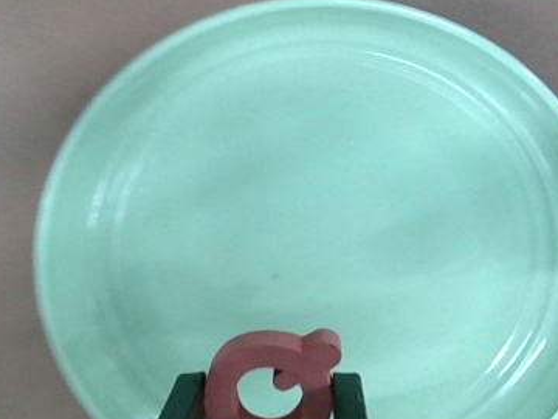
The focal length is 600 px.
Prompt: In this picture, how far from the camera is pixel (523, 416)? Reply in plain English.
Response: Its depth is about 0.221 m.

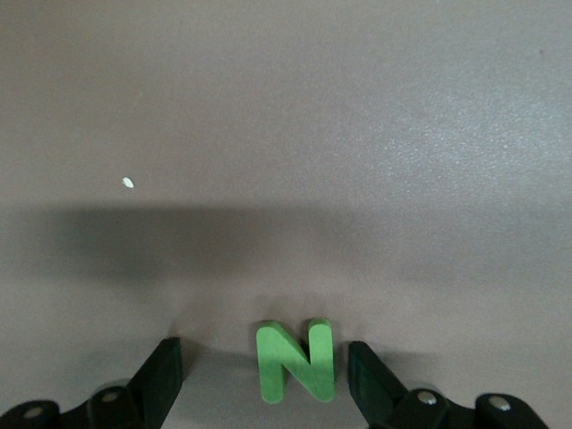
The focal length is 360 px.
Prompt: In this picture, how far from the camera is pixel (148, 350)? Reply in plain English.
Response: Its depth is about 0.152 m.

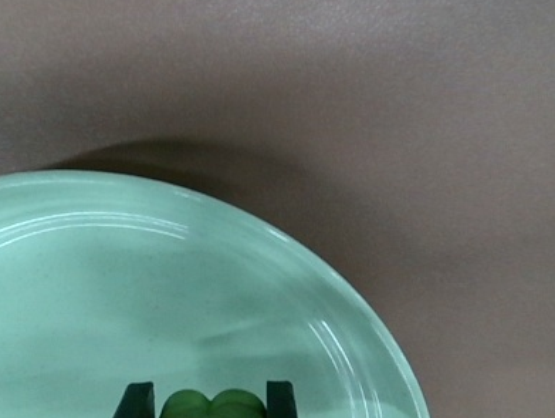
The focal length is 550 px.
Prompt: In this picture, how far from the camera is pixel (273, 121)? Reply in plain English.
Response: Its depth is about 0.156 m.

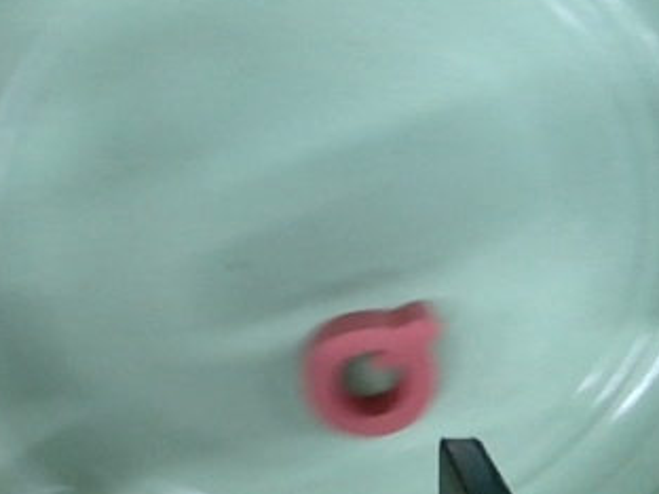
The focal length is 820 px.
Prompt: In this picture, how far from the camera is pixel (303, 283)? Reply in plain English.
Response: Its depth is about 0.199 m.

